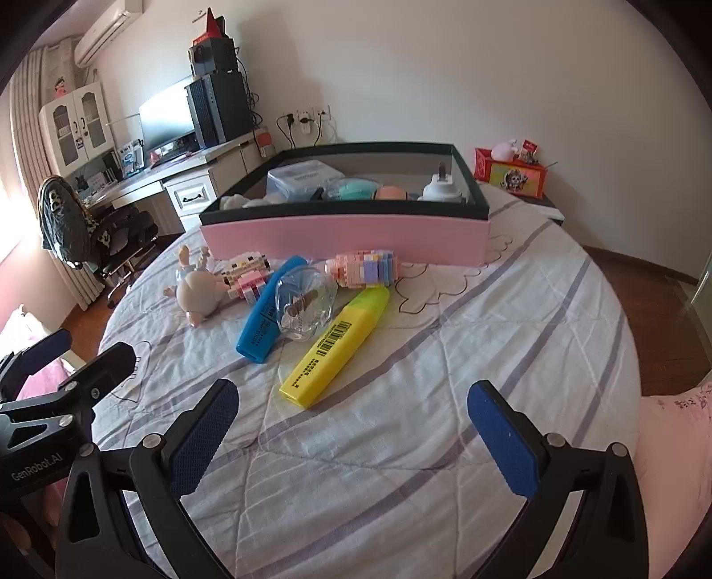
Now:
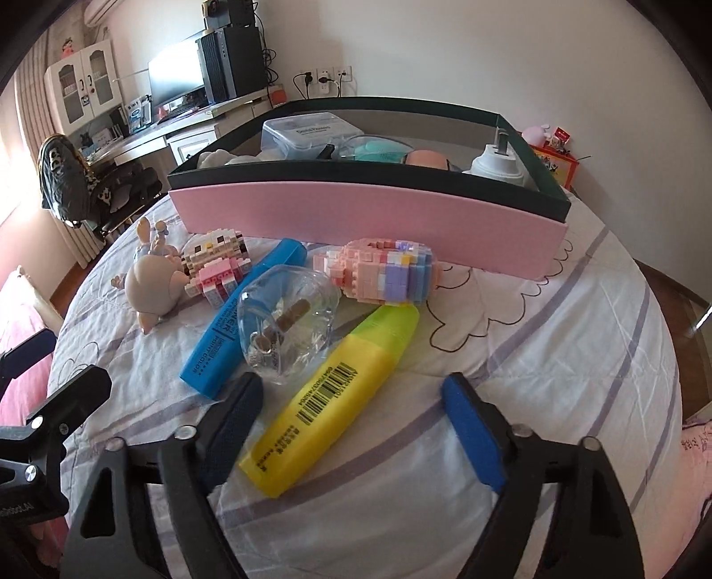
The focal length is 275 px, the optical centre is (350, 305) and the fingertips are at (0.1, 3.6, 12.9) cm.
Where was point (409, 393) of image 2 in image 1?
[386, 339]
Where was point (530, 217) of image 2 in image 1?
[464, 222]
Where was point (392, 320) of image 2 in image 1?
[371, 296]
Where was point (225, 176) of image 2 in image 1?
[243, 215]
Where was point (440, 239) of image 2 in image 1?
[403, 247]
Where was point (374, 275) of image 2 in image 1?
[357, 268]
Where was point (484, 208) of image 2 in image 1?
[432, 221]
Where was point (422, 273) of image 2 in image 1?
[386, 264]
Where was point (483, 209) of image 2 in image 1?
[431, 222]
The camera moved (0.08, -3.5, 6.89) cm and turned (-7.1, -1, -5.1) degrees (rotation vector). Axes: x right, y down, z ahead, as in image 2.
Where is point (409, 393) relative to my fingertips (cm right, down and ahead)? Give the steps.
Match in image 1: (386, 339)
Lens distortion: small
With the camera's turn undone = (386, 339) rotated by (7.1, 1, 5.1) degrees = (389, 308)
Disparity in y = 308 - 393 = -85 px
Pixels from centre = 308 - 305 = 3 px
Depth = (focal length * move down - pixels from centre * move ahead) / disparity = (275 * (-3.5) - 3 * 6.89) / (-85) = (-962.5 - 20.67) / (-85) = -983.17 / (-85) = 11.6 cm
Right of the camera ≈ 2.6 cm
Down from the camera ≈ 3.9 cm
From the fingertips = (right, down, depth) - fingertips = (2.6, 3.9, 11.6) - (0.1, 3.6, 12.9) = (2.5, 0.3, -1.3) cm
If I closed now, would that point be between the fingertips? maybe
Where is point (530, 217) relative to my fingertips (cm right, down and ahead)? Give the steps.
Match in image 1: (464, 222)
Lens distortion: too large to triangulate
Depth by eye ≈ 11.7 cm
Right of the camera ≈ 9.5 cm
Down from the camera ≈ -4.6 cm
From the fingertips = (right, down, depth) - fingertips = (9.5, -4.6, 11.7) - (0.1, 3.6, 12.9) = (9.4, -8.2, -1.2) cm
If I closed now, would that point be between the fingertips? no
